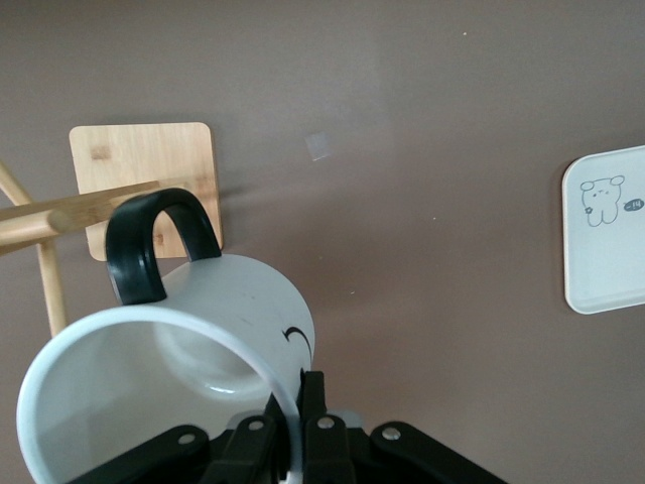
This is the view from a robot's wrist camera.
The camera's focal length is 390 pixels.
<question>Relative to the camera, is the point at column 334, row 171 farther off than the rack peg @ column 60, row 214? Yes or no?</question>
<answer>Yes.</answer>
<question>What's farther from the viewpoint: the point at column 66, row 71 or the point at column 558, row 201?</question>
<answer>The point at column 558, row 201.</answer>
